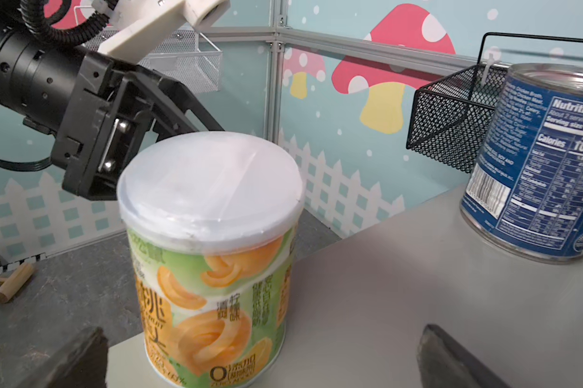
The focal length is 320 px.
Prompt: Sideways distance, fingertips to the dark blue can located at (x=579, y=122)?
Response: 187 mm right

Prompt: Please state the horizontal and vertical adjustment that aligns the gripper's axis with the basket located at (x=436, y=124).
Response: 226 mm right, then 50 mm down

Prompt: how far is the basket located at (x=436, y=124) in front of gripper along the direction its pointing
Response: 319 mm

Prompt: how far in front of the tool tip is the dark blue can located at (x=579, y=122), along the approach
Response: 113 mm

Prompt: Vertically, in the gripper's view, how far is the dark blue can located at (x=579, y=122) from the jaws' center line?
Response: 25 mm up

